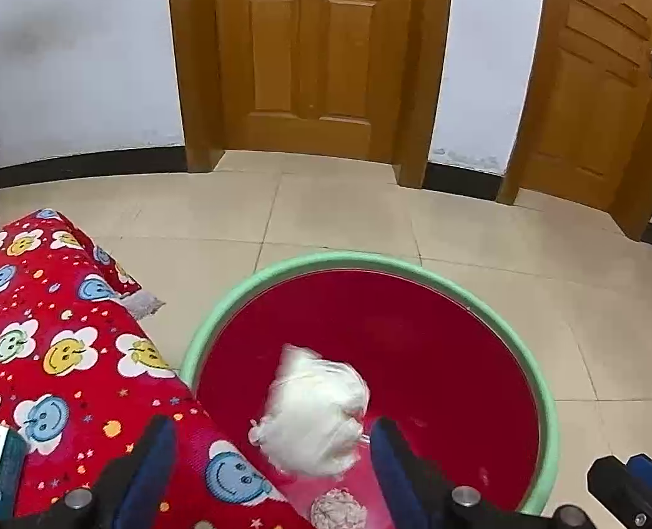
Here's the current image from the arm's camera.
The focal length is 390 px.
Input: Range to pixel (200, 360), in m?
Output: 0.228 meters
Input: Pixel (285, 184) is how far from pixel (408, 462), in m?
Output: 1.476 meters
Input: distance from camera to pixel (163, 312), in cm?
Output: 95.2 centimeters
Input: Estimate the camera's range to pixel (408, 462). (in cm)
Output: 8.8 centimeters
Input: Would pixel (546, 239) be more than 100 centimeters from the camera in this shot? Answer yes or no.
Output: yes
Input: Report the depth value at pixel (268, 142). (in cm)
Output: 170.2 centimeters
